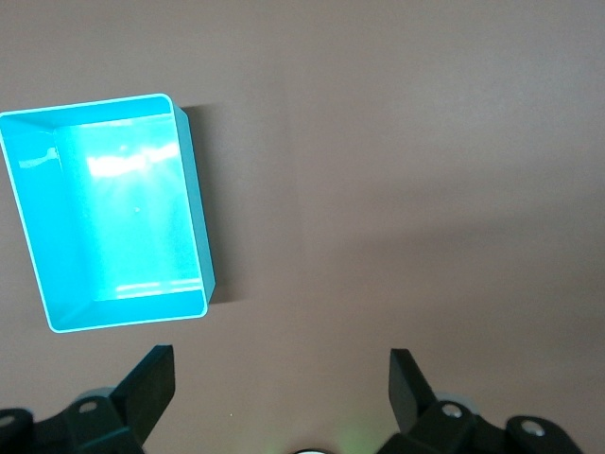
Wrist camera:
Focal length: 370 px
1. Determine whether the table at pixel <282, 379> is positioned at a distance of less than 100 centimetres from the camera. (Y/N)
Y
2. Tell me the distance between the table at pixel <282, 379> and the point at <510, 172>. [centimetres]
54 centimetres
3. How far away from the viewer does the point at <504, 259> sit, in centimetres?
64 centimetres
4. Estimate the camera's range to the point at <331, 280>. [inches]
25 inches
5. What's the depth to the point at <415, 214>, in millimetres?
626 millimetres
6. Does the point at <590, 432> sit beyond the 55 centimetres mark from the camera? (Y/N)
Y
